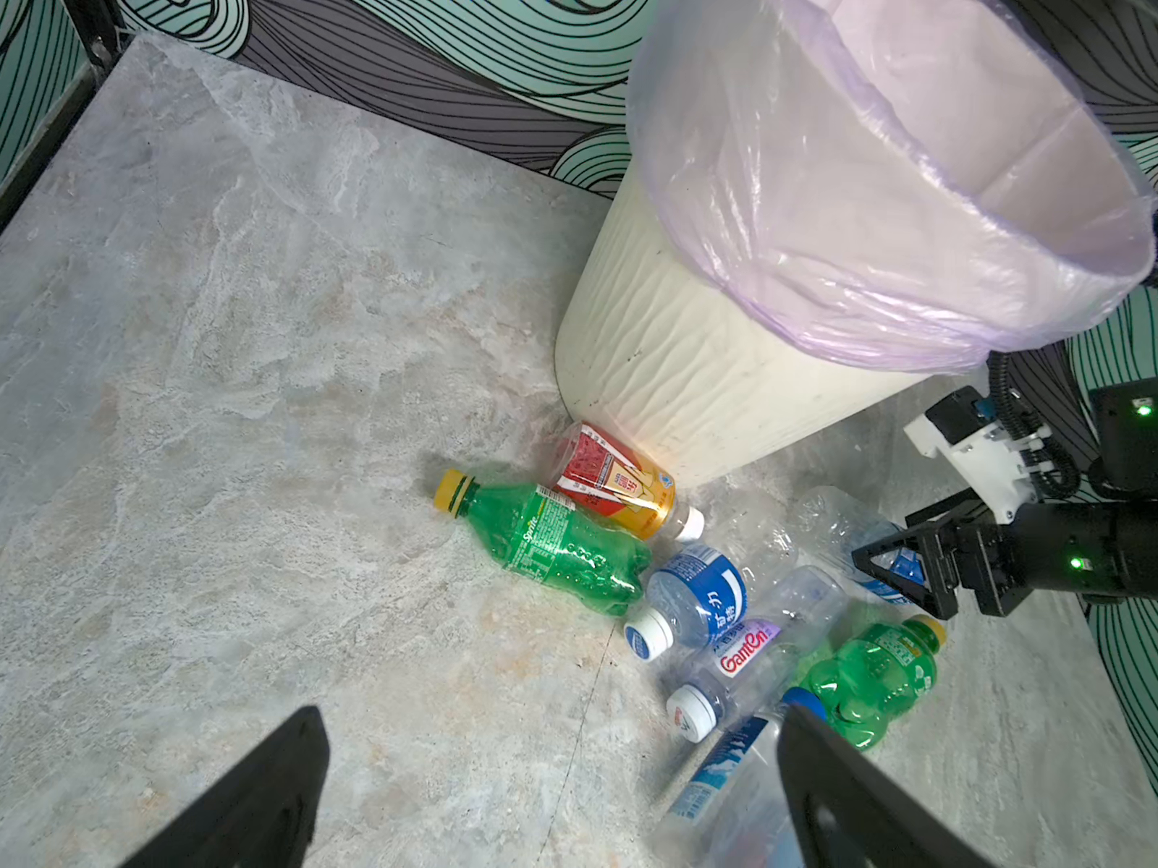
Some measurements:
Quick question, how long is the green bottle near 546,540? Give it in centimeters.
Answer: Somewhere around 15.4 cm.
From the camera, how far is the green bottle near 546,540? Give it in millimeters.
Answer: Somewhere near 335 mm.
